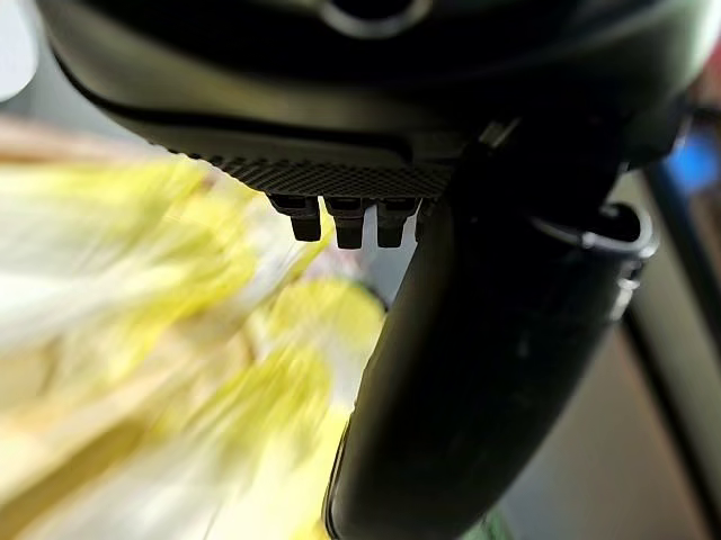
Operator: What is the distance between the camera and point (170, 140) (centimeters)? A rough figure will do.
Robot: 6 cm
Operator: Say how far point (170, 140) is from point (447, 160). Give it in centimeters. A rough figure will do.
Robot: 5 cm
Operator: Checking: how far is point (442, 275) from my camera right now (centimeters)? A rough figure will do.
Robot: 5 cm
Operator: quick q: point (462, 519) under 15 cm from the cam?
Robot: yes
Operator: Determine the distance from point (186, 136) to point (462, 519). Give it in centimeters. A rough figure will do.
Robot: 9 cm
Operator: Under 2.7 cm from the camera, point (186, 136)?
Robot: no
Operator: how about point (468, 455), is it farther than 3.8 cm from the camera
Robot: yes
